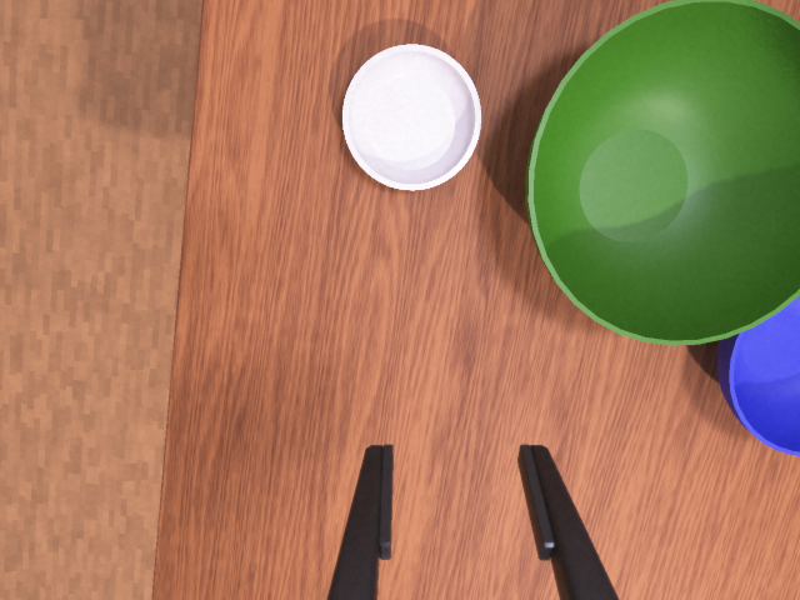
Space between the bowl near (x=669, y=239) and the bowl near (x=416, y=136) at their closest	0.037 meters
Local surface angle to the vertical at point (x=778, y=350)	90°
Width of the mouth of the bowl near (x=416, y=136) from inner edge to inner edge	0.081 meters
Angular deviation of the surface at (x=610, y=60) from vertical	28°
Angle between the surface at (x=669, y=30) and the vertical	20°
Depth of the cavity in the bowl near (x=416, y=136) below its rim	0.017 meters
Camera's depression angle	79°
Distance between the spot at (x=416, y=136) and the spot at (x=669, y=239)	0.192 meters
